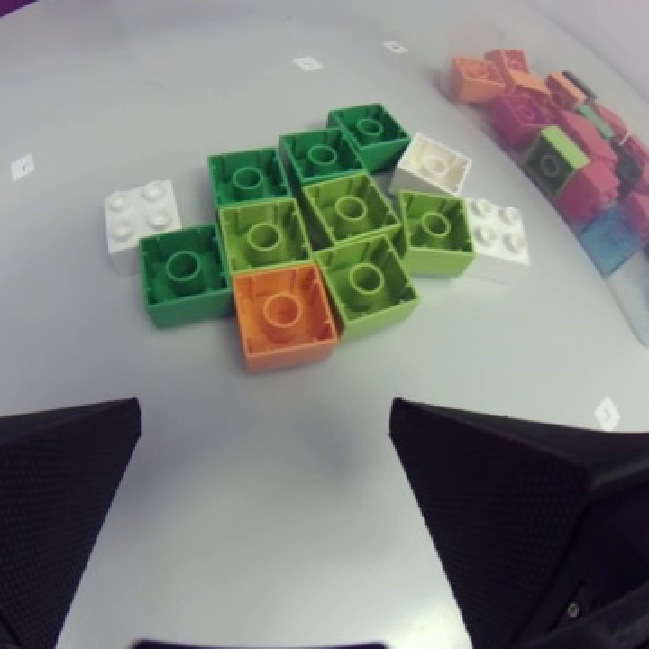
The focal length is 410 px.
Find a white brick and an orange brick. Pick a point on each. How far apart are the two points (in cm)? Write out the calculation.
White brick: pixel (143, 215), depth ≈ 16.3 cm
Orange brick: pixel (285, 310), depth ≈ 14.8 cm
Gap across the image ≈ 7.1 cm
Depth gap = 16.3 - 14.8 = 1.5 cm
Total distance = √(gap across the image² + depth gap²) = √(7.1² + 1.5²) = 7.3 cm
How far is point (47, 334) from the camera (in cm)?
15.9
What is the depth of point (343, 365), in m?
0.16
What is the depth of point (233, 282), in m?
0.14
